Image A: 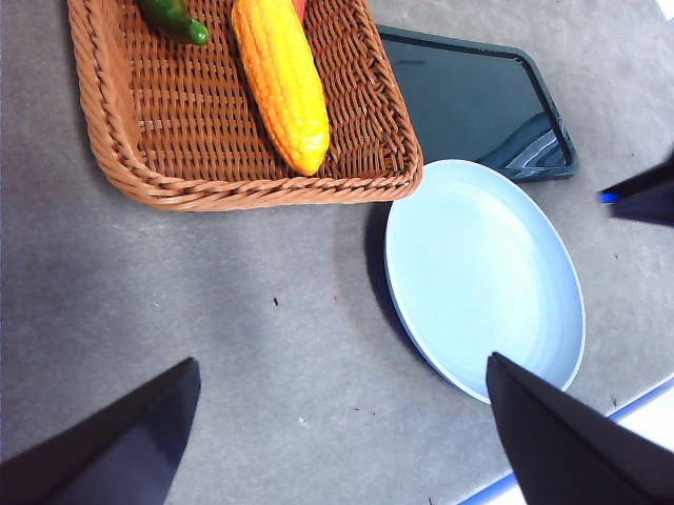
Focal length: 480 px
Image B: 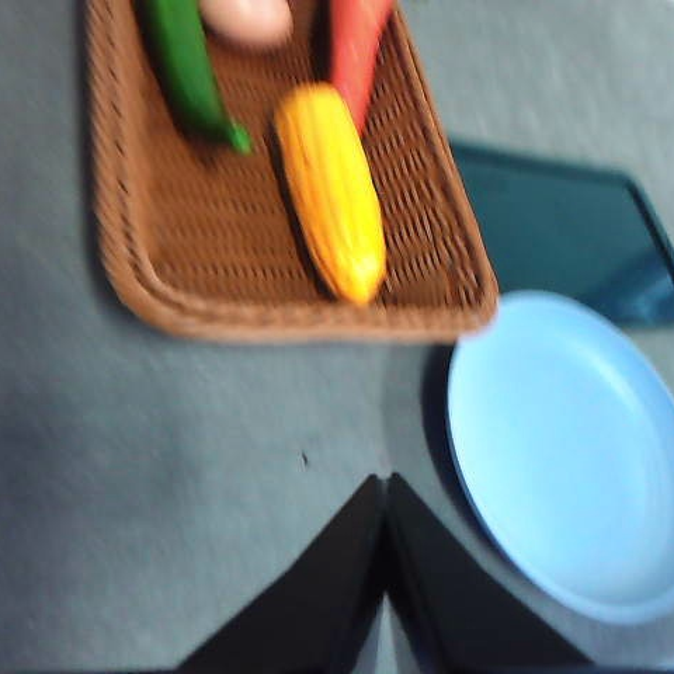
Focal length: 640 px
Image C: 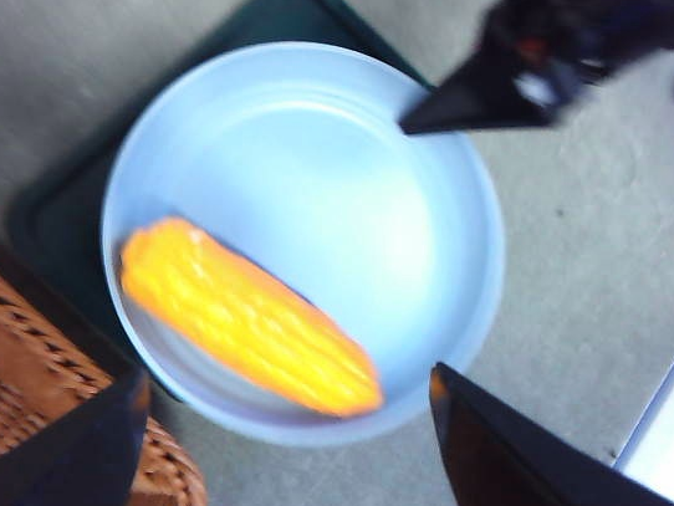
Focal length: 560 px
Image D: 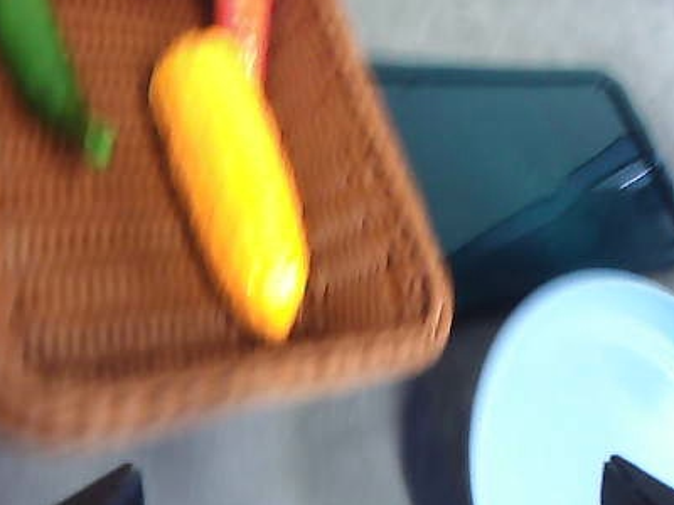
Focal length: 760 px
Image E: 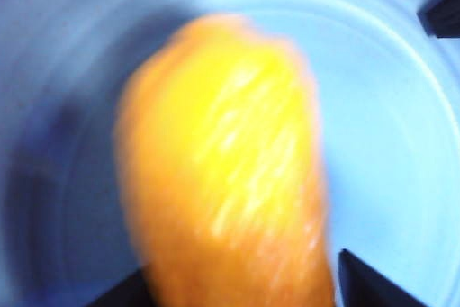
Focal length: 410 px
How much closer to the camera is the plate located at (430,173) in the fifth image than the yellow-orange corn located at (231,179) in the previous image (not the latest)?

16.0 centimeters

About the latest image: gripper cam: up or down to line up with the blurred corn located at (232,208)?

up

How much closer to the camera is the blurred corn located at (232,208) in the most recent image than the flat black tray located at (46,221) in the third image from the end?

23.6 centimeters

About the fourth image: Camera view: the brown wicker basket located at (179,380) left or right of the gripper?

left

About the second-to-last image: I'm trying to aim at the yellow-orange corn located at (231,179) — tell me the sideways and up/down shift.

6.2 centimeters left and 0.4 centimeters up

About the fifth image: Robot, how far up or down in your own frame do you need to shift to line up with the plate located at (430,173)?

1.0 centimeters up

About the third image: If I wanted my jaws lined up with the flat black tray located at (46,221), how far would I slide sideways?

14.4 centimeters left

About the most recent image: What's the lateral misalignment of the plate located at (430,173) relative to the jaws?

6.9 centimeters right

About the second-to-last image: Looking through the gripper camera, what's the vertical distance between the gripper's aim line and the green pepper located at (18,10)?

7.1 centimeters up

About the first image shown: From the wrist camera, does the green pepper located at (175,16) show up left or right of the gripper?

left

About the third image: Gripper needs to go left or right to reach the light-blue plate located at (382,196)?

right

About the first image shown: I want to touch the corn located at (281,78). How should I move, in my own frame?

4.1 centimeters left, 6.8 centimeters up and 22.0 centimeters forward

